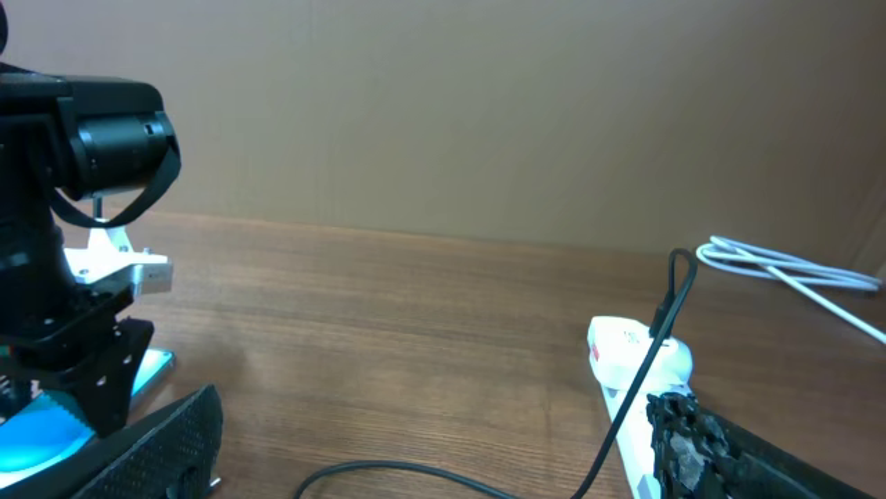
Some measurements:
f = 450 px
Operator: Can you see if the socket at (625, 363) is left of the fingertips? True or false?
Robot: false
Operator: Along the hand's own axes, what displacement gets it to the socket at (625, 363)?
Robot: right: 5.4 inches / down: 5.7 inches / forward: 7.8 inches
